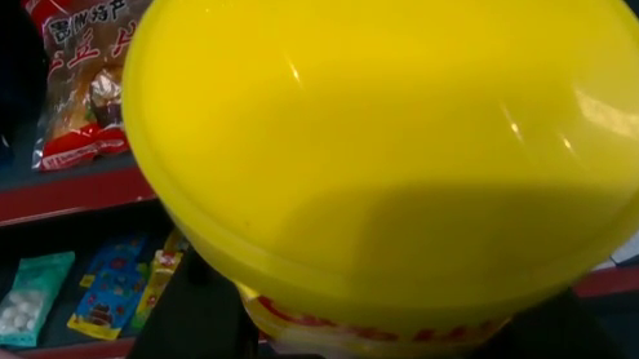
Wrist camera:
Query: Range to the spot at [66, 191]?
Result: 49.8 centimetres
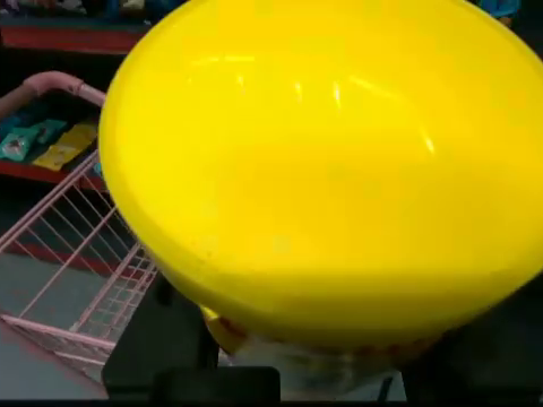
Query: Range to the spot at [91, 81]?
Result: 117.1 centimetres
